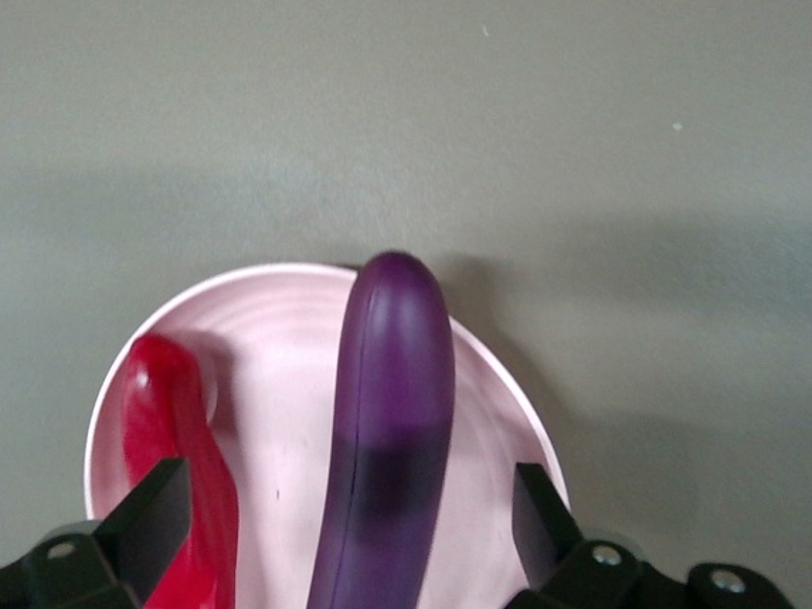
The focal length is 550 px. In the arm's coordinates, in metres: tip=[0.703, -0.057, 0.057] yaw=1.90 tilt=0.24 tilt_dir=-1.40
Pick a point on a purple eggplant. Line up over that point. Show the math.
Purple eggplant: pixel (384, 436)
Spot straight below the gripper: (352, 493)
Offset right in the image ≈ 0.012 m
Offset up in the image ≈ 0.019 m
Image right, in the arm's axes = (cos(yaw), sin(yaw)) = (cos(1.90), sin(1.90)) = (-0.323, 0.946)
Image up, in the arm's axes = (-sin(yaw), cos(yaw)) = (-0.946, -0.323)
Move = offset right × image right + offset up × image up = 0.012 × (-0.323, 0.946) + 0.019 × (-0.946, -0.323) = (-0.022, 0.005) m
Target = tip + move = (0.703, -0.057) + (-0.022, 0.005) = (0.681, -0.052) m
Length of the move = √((-0.022)² + 0.005²) = 0.023 m
Lined up to begin with (within 0.02 m)? 0.023 ≥ 0.02, so no
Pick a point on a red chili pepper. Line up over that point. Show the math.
Red chili pepper: pixel (217, 521)
Spot straight below the gripper: (352, 493)
Offset right in the image ≈ -0.068 m
Offset up in the image ≈ -0.033 m
Image right, in the arm's axes = (cos(yaw), sin(yaw)) = (cos(1.90), sin(1.90)) = (-0.323, 0.946)
Image up, in the arm's axes = (-sin(yaw), cos(yaw)) = (-0.946, -0.323)
Move = offset right × image right + offset up × image up = -0.068 × (-0.323, 0.946) + (-0.033) × (-0.946, -0.323) = (0.053, -0.054) m
Target = tip + move = (0.703, -0.057) + (0.053, -0.054) = (0.756, -0.111) m
Length of the move = √(0.053² + (-0.054)²) = 0.076 m
Lined up to begin with (within 0.02 m)? 0.076 ≥ 0.02, so no
